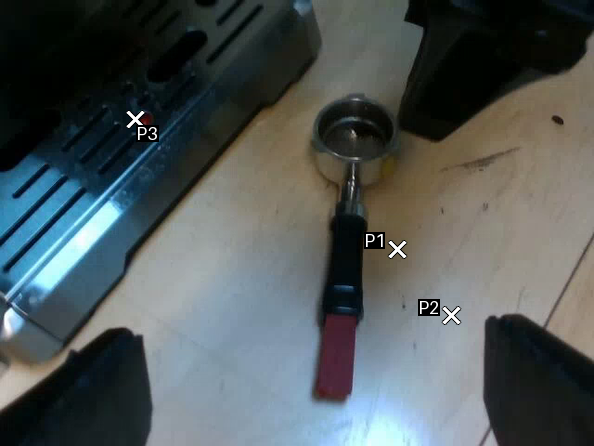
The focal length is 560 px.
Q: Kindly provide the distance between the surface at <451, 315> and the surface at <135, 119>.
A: around 24.6 cm
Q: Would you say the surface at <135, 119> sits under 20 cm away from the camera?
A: no
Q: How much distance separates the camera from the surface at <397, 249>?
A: around 39.4 cm
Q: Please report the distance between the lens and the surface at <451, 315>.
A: around 37.3 cm
